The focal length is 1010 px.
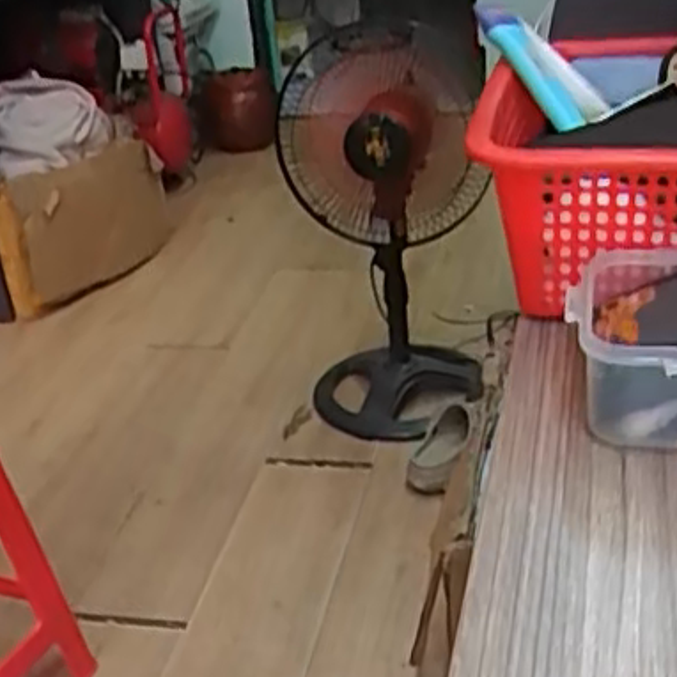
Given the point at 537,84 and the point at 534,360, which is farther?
the point at 537,84

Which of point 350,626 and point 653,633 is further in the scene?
point 350,626

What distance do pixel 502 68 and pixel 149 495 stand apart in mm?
1204

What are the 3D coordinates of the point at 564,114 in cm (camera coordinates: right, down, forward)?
(12.4, -12.3, 55.7)

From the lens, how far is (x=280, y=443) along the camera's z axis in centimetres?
177.1

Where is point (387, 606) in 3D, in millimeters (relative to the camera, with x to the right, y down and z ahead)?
(67, 369, 1369)

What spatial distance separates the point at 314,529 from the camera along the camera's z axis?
5.061 feet

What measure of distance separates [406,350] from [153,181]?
0.926m

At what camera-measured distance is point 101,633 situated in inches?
54.28

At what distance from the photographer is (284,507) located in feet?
5.276

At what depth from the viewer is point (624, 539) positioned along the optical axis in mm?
358

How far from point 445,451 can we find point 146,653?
1.802 feet

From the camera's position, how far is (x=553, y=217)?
18.15 inches

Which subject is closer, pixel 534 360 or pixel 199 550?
pixel 534 360

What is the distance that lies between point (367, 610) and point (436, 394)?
49.1cm

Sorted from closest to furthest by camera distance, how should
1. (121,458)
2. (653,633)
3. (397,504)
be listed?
(653,633) → (397,504) → (121,458)

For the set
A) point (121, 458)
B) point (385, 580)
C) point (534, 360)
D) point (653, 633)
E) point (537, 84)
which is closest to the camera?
point (653, 633)

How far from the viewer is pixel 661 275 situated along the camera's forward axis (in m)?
0.451

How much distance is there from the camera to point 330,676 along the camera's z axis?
50.22 inches

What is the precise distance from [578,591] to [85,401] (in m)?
1.716

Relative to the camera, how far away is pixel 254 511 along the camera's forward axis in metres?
1.605

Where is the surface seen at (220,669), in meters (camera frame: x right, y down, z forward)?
(-0.154, 0.432, 1.301)

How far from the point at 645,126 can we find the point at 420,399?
4.094 feet
